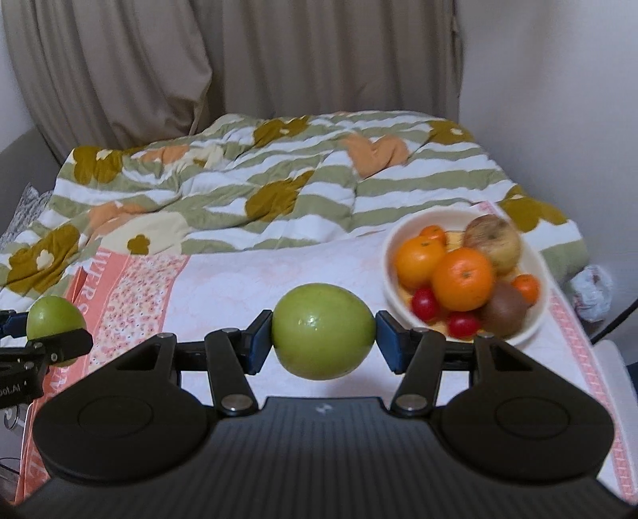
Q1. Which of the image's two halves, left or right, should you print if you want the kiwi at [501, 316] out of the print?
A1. Left.

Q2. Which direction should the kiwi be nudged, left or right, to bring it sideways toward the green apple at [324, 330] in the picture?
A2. Left.

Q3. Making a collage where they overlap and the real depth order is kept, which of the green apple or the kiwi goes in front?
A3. The green apple.

